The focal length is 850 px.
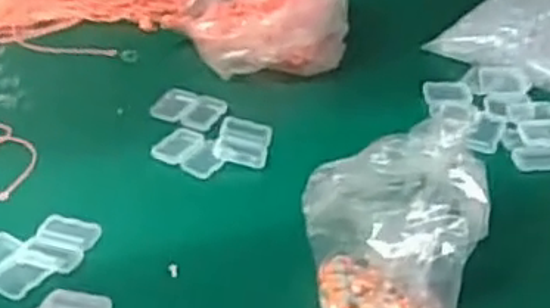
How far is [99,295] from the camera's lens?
0.742 m

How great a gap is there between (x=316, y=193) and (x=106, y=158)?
24.9 cm

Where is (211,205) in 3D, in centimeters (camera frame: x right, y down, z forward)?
(-6.4, 5.2, 85.7)

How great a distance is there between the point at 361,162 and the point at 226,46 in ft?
1.117

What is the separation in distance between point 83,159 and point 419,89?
1.368 feet

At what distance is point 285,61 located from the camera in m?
1.048

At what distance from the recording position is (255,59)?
3.407ft

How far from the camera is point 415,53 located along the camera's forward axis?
1.120 metres

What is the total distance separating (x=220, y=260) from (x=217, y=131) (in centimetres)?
19.5

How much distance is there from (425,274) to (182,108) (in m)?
0.422

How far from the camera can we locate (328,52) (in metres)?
1.073

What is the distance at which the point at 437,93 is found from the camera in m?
1.031

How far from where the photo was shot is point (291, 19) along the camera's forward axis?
1.031 m

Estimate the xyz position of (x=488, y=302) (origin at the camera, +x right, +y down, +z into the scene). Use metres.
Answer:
(0.200, 0.139, 0.786)

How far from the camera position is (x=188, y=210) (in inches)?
33.31

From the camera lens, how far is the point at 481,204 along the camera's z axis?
67.5 cm

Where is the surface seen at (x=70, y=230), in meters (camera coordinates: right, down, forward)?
(-0.195, 0.073, 0.810)

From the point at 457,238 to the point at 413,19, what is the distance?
60.0cm
